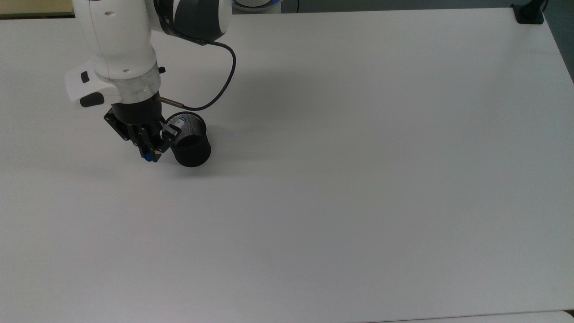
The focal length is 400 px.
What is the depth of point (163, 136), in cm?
68.0
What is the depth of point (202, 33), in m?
0.56
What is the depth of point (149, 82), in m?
0.58
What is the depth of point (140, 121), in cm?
62.9
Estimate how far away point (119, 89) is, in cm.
56.3
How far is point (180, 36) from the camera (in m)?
0.58
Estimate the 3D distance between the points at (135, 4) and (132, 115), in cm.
18.6
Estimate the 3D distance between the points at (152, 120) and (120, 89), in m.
0.09
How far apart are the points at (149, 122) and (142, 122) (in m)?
0.01
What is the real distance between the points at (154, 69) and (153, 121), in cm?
10.0
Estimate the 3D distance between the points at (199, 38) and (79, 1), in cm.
15.7
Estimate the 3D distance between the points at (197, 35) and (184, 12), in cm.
3.5
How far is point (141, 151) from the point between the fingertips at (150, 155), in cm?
2.6
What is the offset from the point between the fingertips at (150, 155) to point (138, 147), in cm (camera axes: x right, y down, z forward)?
-1.3, -1.3, -2.9
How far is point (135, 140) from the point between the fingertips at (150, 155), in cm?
5.5
